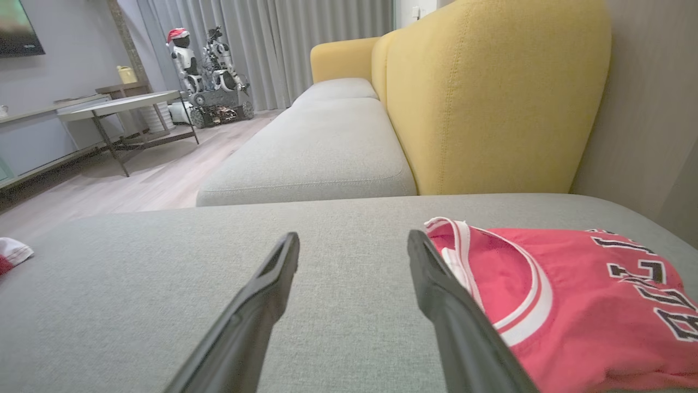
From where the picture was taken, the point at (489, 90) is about 46.6 centimetres away.
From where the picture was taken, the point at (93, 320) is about 27.4 centimetres away.
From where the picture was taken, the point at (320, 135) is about 84.4 centimetres away.
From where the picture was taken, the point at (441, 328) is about 7.6 centimetres away.
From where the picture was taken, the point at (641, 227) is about 34.6 centimetres away.
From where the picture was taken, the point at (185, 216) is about 46.8 centimetres away.
